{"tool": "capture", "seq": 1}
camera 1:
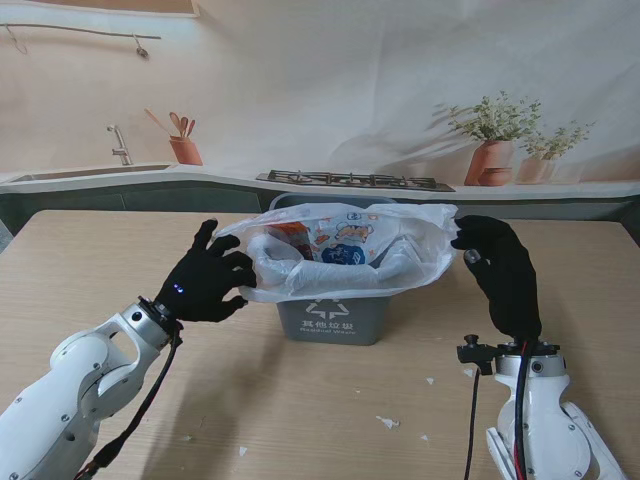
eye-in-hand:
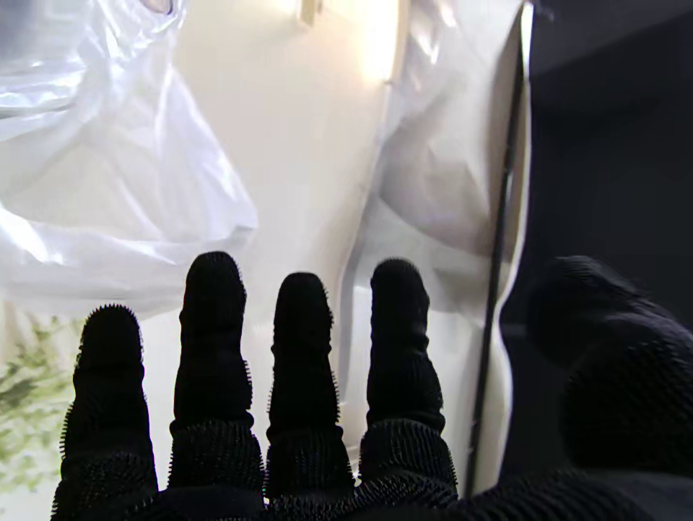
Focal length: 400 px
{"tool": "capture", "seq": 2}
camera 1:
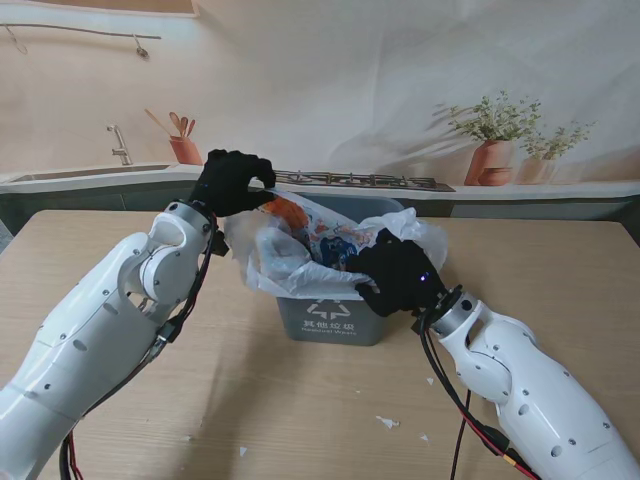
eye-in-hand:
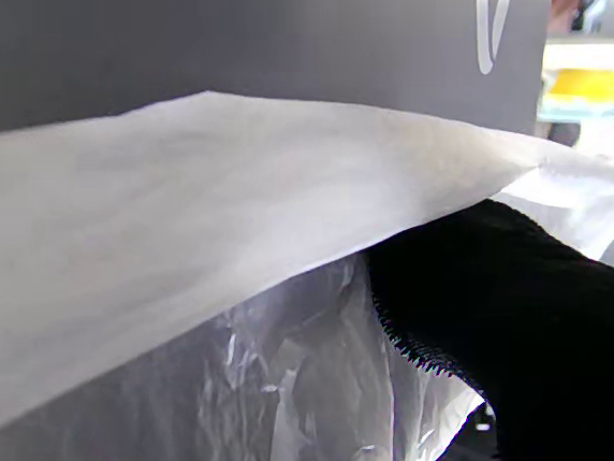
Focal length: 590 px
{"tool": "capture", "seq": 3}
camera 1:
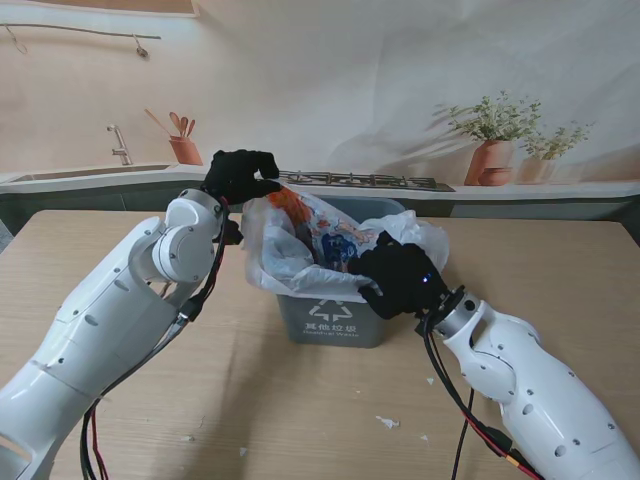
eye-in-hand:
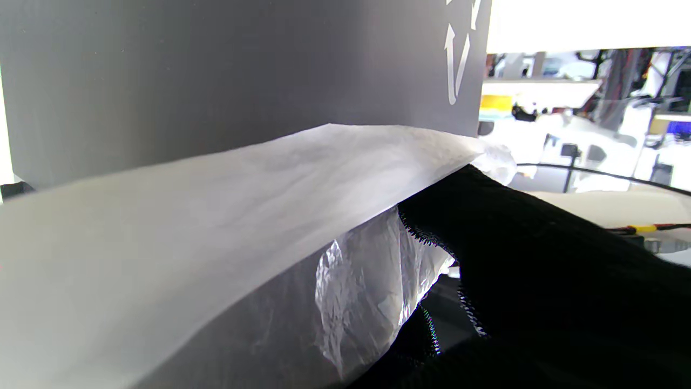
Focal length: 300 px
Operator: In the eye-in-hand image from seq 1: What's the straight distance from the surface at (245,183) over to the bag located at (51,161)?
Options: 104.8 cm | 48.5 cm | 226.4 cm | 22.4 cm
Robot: 22.4 cm
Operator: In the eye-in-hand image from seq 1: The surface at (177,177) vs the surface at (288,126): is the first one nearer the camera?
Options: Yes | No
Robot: Yes
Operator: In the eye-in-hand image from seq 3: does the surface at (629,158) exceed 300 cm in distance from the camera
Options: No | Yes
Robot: No
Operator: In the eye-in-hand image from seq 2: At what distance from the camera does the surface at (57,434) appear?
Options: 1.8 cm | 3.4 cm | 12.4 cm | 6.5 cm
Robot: 6.5 cm
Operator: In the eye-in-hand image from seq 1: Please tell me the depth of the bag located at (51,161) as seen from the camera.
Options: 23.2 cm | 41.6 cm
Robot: 41.6 cm
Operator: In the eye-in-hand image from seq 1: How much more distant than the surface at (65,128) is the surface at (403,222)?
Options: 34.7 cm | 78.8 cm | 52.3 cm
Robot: 34.7 cm
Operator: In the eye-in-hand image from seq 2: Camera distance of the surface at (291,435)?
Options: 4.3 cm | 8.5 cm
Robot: 8.5 cm
